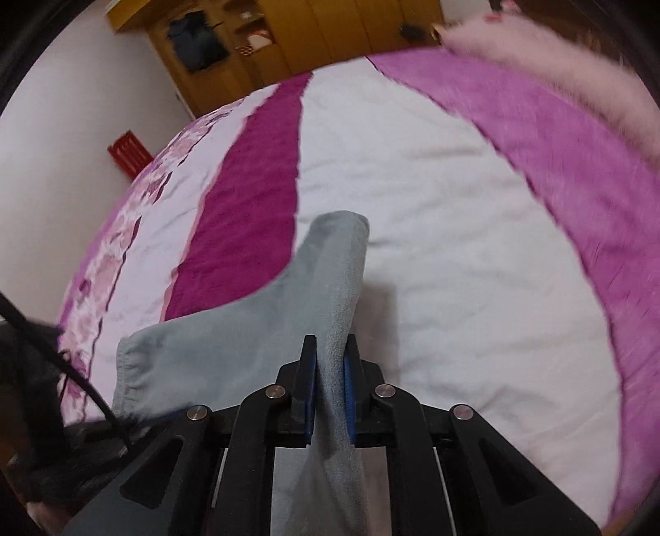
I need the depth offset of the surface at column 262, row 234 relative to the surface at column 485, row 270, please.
By about 0.105 m.

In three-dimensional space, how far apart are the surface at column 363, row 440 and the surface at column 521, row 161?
Just about 0.350 m.

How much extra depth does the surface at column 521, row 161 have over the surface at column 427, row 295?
Depth difference is 0.044 m.

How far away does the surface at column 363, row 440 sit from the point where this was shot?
It's about 0.064 m away.

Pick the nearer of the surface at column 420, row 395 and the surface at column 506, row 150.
Looks like the surface at column 420, row 395.

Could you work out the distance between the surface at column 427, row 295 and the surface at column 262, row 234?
Just about 0.195 m.

